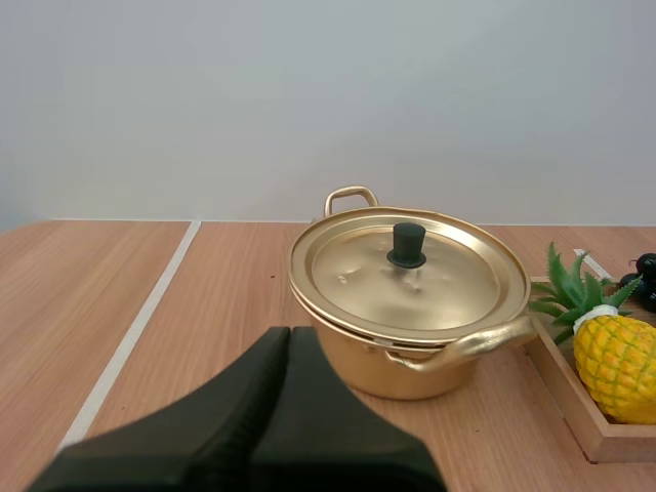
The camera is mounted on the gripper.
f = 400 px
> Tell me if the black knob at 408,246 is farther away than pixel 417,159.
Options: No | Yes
No
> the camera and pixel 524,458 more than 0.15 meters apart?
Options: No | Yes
Yes
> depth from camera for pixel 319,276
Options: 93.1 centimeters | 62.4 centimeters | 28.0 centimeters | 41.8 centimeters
28.0 centimeters
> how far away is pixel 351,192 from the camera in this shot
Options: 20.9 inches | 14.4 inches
14.4 inches
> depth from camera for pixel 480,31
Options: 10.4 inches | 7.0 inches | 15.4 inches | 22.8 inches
15.4 inches
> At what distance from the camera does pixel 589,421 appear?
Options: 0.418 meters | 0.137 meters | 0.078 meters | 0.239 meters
0.239 meters
